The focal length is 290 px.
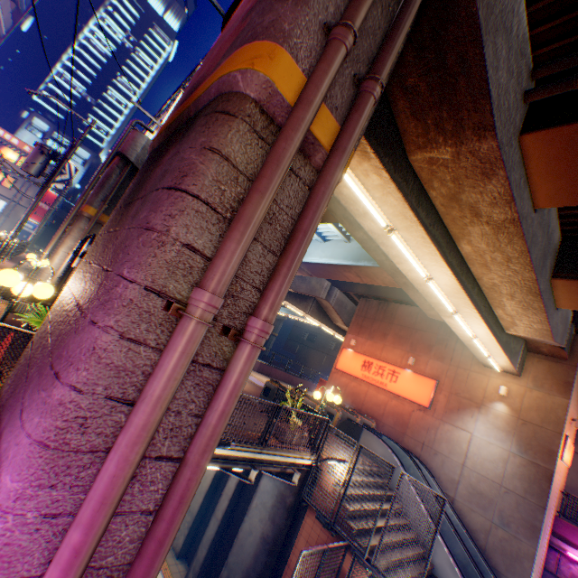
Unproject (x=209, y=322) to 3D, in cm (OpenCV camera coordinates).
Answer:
(-57, 24, 205)

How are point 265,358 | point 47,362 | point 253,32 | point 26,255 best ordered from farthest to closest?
point 265,358 → point 26,255 → point 253,32 → point 47,362

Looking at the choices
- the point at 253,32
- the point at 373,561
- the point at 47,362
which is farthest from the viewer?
the point at 373,561

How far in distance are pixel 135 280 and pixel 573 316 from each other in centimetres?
1859

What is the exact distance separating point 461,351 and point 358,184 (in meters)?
14.3

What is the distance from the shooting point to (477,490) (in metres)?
13.1

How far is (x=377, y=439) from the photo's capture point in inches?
500

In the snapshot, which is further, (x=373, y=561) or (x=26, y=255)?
(x=26, y=255)

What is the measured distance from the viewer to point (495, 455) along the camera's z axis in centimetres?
1321

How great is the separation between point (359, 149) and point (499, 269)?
535 cm

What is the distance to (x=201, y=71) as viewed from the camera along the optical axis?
13.5ft

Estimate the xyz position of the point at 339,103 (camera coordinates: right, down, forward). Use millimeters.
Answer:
(511, -1893, 2947)

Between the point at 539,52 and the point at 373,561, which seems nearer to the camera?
the point at 539,52

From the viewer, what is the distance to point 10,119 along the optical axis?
53.8 metres

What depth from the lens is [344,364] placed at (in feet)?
66.9

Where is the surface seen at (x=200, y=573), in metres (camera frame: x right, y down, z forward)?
(-3.18, 10.16, 10.34)

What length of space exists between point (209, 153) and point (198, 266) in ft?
3.05

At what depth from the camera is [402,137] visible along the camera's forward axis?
206 inches

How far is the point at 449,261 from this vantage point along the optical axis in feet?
23.8

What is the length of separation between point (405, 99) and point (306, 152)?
10.0 ft

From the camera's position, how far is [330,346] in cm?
5331

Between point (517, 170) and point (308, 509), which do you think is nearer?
point (517, 170)

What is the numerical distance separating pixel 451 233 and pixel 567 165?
89.6 inches
